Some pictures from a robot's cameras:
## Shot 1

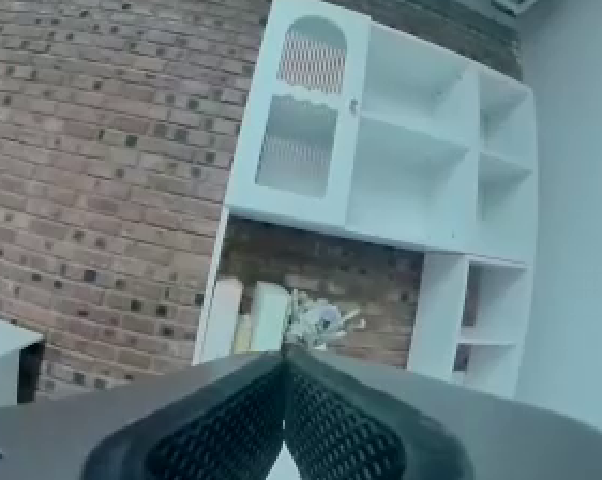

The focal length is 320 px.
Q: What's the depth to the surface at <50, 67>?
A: Approx. 35.4 in.
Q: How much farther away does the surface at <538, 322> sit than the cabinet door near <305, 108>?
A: Approx. 12.8 in.
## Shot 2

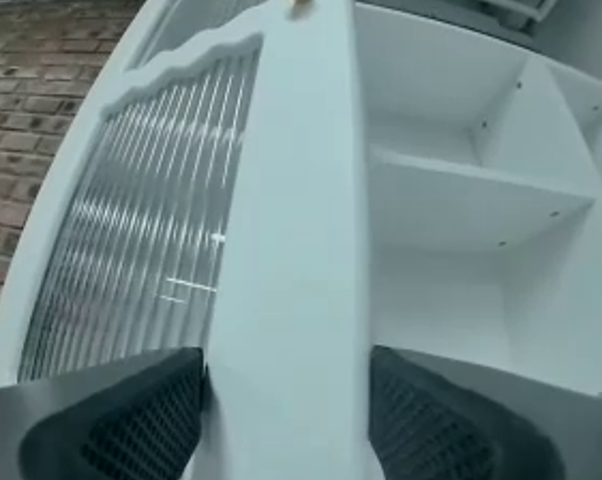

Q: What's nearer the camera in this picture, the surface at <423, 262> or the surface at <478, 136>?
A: The surface at <423, 262>.
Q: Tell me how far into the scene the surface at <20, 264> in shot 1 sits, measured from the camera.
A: Approx. 35.1 in.
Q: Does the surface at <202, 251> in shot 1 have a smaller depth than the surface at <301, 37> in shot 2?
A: No.
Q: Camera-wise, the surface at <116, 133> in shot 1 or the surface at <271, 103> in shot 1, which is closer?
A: The surface at <271, 103> in shot 1.
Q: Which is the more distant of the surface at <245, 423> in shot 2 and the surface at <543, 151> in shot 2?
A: The surface at <543, 151> in shot 2.
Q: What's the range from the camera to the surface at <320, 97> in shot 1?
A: Approx. 31.0 in.
